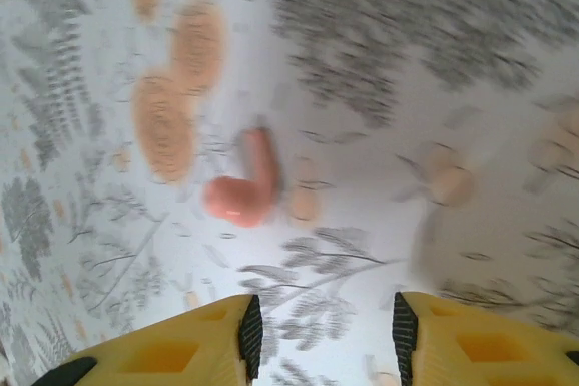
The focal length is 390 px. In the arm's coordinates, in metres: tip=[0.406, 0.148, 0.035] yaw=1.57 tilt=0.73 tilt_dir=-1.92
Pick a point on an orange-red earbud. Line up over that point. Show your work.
Orange-red earbud: at (246, 190)
Where the gripper would land: (377, 275)
Error right in the picture ≈ -0.043 m
Error up in the picture ≈ 0.020 m
Picture right, in the arm's axes = (cos(yaw), sin(yaw)) = (cos(1.57), sin(1.57)) = (0.001, 1.000)
Picture up, in the arm's axes = (-sin(yaw), cos(yaw)) = (-1.000, 0.001)
Move = error right × picture right + error up × picture up = -0.043 × (0.001, 1.000) + 0.020 × (-1.000, 0.001) = (-0.020, -0.043) m
Goal = tip + move = (0.406, 0.148) + (-0.020, -0.043) = (0.386, 0.105) m
Length of the move = √((-0.020)² + (-0.043)²) = 0.047 m
Already lined up (within 0.02 m)? 0.047 ≥ 0.02, so no
